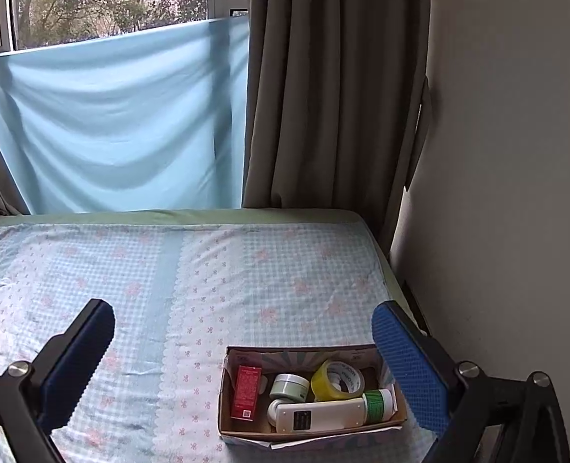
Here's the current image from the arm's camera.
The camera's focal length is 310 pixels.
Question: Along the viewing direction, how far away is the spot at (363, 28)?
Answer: Around 26.0in.

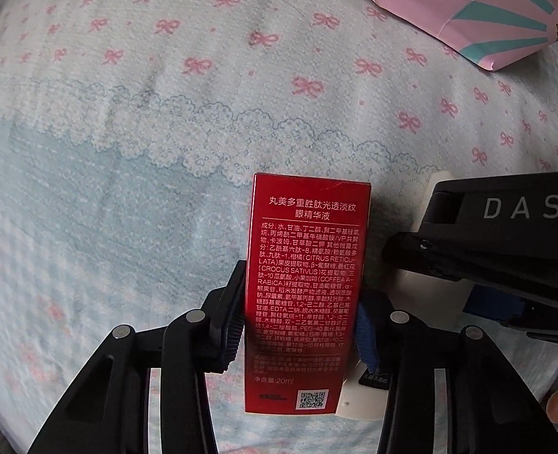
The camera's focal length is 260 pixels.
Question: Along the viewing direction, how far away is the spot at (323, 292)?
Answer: Around 3.4in.

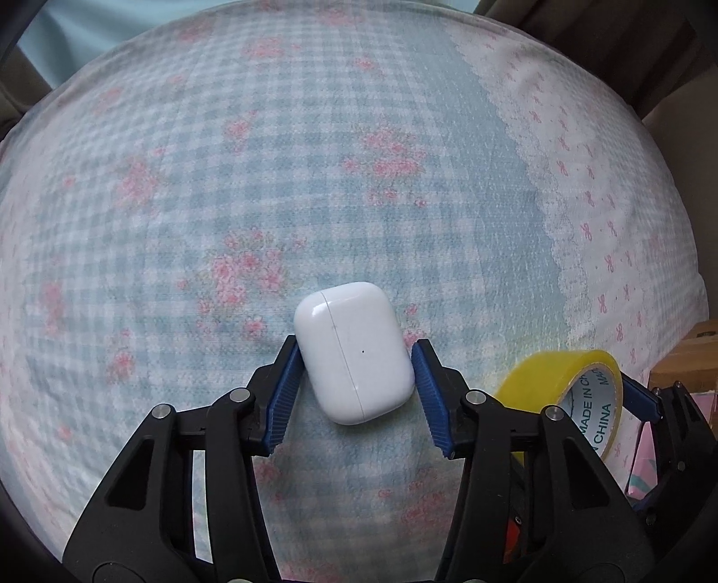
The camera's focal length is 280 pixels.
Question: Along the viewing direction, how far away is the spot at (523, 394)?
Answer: Around 4.2in.

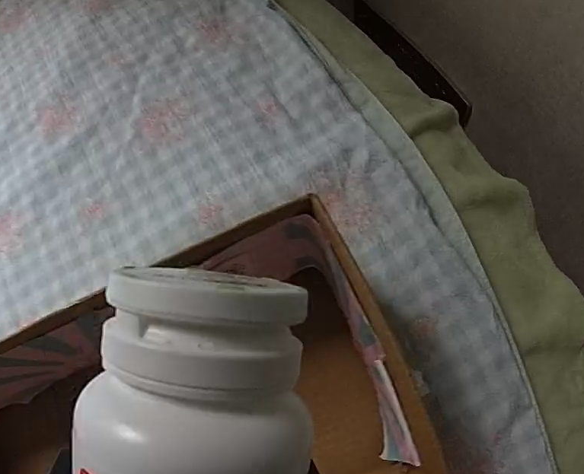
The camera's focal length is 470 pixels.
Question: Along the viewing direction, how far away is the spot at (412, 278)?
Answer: Around 11.5in.

